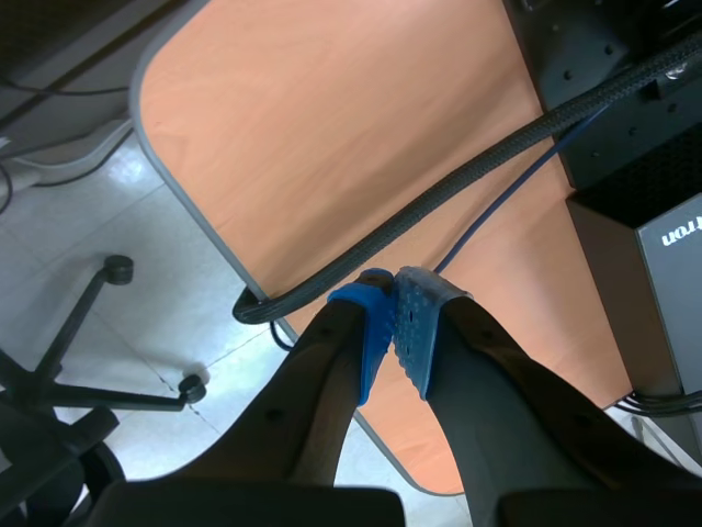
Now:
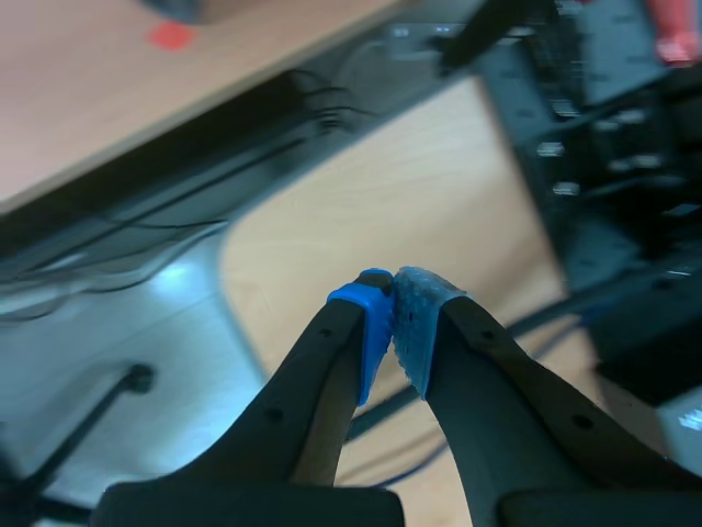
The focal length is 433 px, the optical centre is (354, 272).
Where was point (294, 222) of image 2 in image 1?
[220, 53]
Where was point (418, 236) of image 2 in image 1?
[371, 58]
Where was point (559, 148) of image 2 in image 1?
out of view
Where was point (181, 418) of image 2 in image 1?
[168, 303]
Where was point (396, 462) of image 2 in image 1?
hidden
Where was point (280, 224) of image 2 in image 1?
[203, 57]
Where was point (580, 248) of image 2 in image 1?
[560, 57]
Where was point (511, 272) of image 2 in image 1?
[481, 95]
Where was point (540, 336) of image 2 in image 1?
[515, 166]
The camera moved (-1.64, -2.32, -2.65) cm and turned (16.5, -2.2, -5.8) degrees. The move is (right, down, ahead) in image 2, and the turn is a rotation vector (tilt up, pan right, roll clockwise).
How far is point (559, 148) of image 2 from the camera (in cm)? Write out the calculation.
Same point in image 1: out of view, so can't triangulate
Depth ~ 30.0 cm
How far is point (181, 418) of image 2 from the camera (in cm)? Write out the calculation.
Same point in image 1: (168, 303)
Lens distortion: small
With the camera's turn undone = (168, 303) rotated by (-16.5, 2.2, 5.8) degrees = (169, 413)
Parallax in x = 169 - 181 = -12 px
Pixels from centre = 169 - 354 = -185 px
Depth = (focal length * move right - pixels from centre * move ahead) / parallax = (433 * (-1.64) - (-185) * (-2.65)) / (-12) = (-710.12 - 490.25) / (-12) = -1200.37 / (-12) = 100.0 cm
